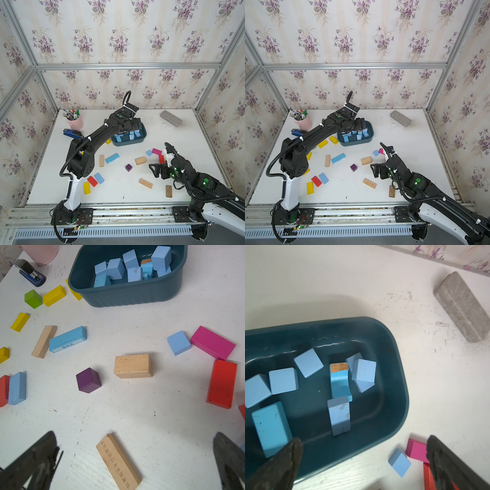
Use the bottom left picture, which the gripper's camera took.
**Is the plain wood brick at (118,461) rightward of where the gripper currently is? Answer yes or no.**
no

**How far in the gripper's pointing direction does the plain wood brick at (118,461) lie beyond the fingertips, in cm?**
Looks like 6.5cm.

